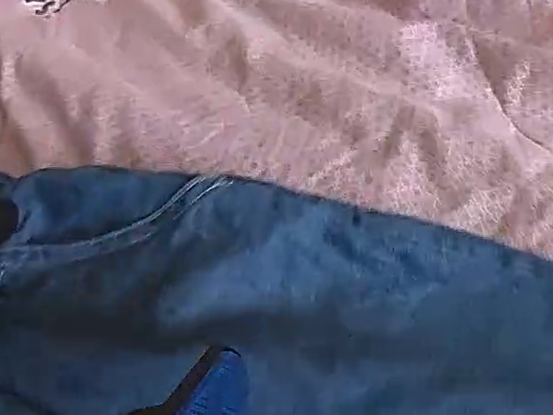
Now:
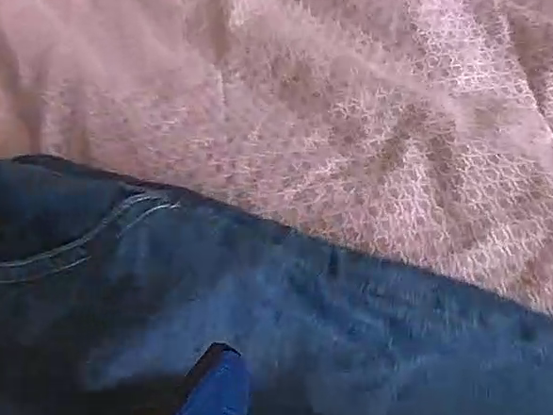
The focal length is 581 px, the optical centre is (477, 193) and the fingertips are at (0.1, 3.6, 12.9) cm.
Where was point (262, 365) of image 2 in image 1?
[303, 298]
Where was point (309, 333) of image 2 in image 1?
[340, 271]
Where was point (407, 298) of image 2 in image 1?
[414, 238]
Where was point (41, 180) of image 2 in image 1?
[97, 179]
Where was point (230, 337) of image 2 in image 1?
[277, 280]
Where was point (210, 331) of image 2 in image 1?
[262, 277]
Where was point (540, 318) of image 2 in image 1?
[516, 252]
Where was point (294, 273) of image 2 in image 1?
[328, 226]
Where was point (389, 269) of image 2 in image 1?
[399, 220]
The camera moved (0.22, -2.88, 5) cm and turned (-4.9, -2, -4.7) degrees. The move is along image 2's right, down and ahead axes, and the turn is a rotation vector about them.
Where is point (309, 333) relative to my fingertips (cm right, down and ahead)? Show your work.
Match in image 1: (340, 271)
Lens distortion: small
With the camera's turn undone = (340, 271) rotated by (4.9, 2, 4.7) degrees = (358, 210)
Shift in y = 210 − 333 = -123 px
Pixels from centre = 210 − 193 = 17 px
Depth = (focal length × move down − pixels from centre × move ahead) / shift = (581 × (-2.88) − 17 × 5) / (-123) = (-1673.28 − 85) / (-123) = -1758.28 / (-123) = 14.3 cm
Right of the camera ≈ -4.3 cm
Down from the camera ≈ 3.6 cm
From the fingertips = (right, down, depth) − fingertips = (-4.3, 3.6, 14.3) − (0.1, 3.6, 12.9) = (-4.4, 0.0, 1.4) cm
Would closing now pinch that exact spot? maybe
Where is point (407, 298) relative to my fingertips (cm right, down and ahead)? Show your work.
Match in image 1: (414, 238)
Lens distortion: small
With the camera's turn undone = (414, 238) rotated by (4.9, 2, 4.7) degrees = (433, 184)
Shift in y = 184 − 298 = -114 px
Pixels from centre = 184 − 193 = -9 px
Depth = (focal length × move down − pixels from centre × move ahead) / shift = (581 × (-2.88) − (-9) × 5) / (-114) = (-1673.28 − (-45)) / (-114) = -1628.28 / (-114) = 14.3 cm
Right of the camera = (x − centre x) × depth / focal length = (407 − 477) × 14.3 / 581 = -1.7 cm
Down from the camera = (y − centre y) × depth / focal length = (298 − 193) × 14.3 / 581 = 2.6 cm
From the fingertips = (right, down, depth) − fingertips = (-1.7, 2.6, 14.3) − (0.1, 3.6, 12.9) = (-1.8, -1.0, 1.4) cm
Would closing now pinch that exact spot? no
